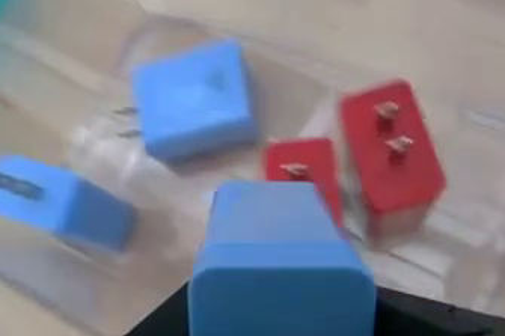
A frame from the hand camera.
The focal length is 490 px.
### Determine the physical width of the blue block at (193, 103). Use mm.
55

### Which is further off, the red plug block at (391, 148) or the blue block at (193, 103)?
blue block

